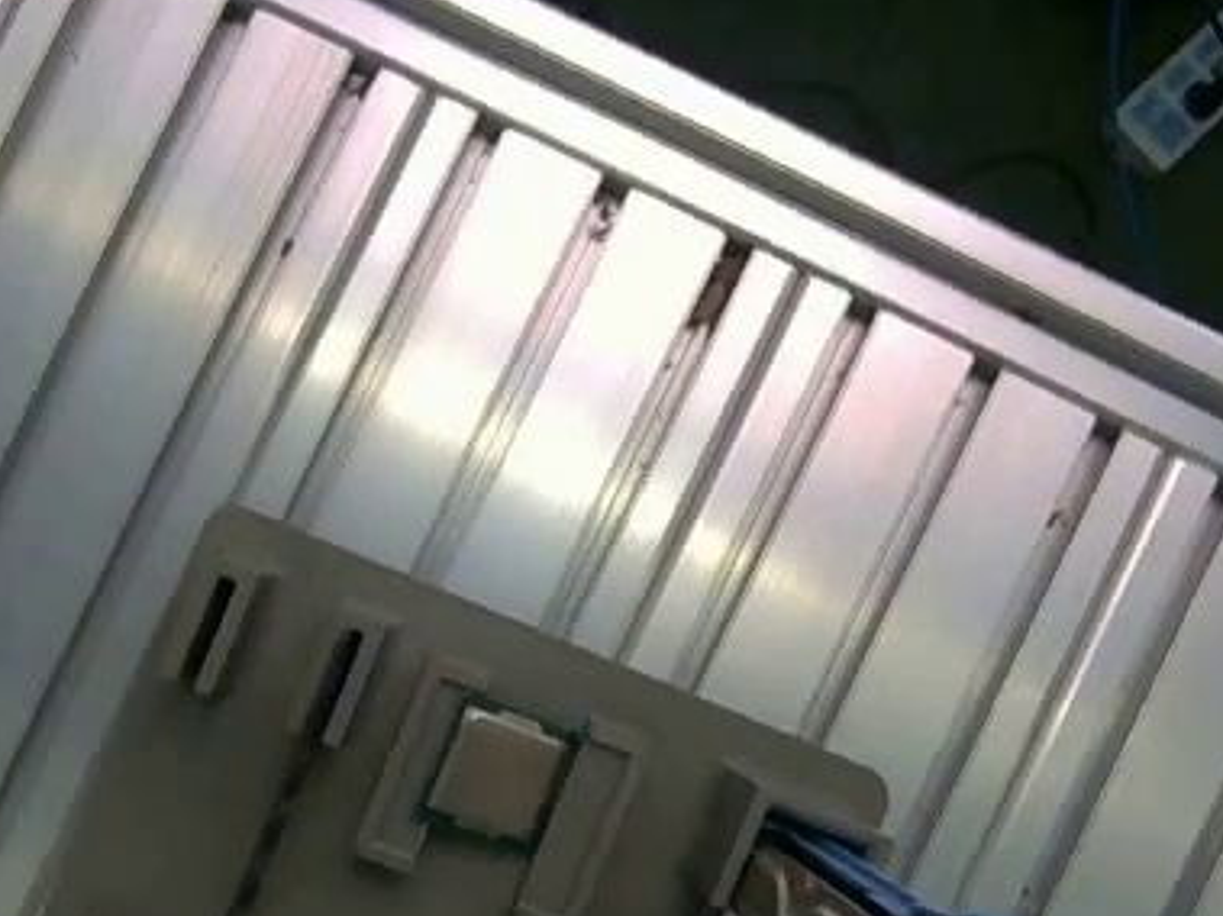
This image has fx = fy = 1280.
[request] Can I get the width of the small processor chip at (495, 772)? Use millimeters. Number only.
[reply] 30
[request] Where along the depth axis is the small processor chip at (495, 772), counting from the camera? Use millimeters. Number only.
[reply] 349
